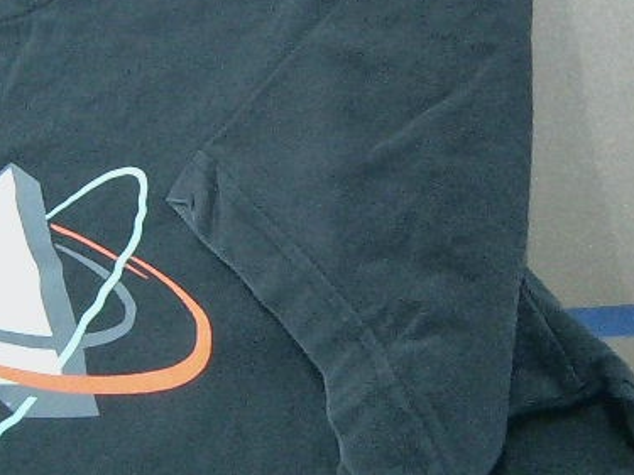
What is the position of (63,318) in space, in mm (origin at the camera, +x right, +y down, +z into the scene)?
(-107, 34, 337)

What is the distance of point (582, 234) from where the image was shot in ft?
0.842

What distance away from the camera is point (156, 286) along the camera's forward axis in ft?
1.052

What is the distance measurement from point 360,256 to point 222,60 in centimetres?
11.6

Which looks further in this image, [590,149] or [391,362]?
[590,149]

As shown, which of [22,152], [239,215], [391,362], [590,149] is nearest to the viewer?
[391,362]

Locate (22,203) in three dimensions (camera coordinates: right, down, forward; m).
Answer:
(-0.134, -0.015, 0.363)

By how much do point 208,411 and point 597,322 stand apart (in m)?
0.144

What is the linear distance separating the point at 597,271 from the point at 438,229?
0.054 metres

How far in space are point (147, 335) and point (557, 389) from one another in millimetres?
162

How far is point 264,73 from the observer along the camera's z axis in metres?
0.322

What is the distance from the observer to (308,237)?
0.288m

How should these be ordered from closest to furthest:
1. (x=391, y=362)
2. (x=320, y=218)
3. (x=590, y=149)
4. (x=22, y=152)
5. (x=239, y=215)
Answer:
(x=391, y=362), (x=590, y=149), (x=320, y=218), (x=239, y=215), (x=22, y=152)

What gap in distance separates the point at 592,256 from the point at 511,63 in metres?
0.072

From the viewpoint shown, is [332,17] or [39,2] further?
[39,2]

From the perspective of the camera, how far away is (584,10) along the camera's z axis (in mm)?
275

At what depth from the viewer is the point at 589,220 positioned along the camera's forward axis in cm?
25.7

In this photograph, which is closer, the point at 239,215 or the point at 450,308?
the point at 450,308

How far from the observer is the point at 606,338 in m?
0.247

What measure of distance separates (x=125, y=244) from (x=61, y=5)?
0.130 meters

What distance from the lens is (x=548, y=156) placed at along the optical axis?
0.878 ft

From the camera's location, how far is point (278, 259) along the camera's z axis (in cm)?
29.4

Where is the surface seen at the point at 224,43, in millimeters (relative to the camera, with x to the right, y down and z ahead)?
(-40, -83, 335)
